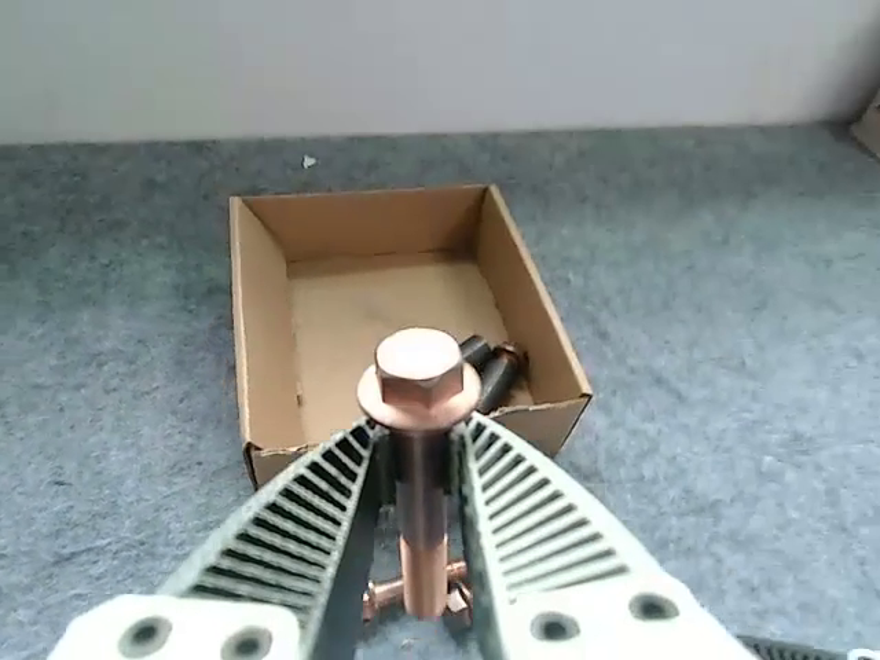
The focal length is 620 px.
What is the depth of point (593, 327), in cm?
37.6
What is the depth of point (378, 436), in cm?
11.5
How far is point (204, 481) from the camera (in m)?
0.285
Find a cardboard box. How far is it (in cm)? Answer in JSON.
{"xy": [334, 271], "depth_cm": 37.4}
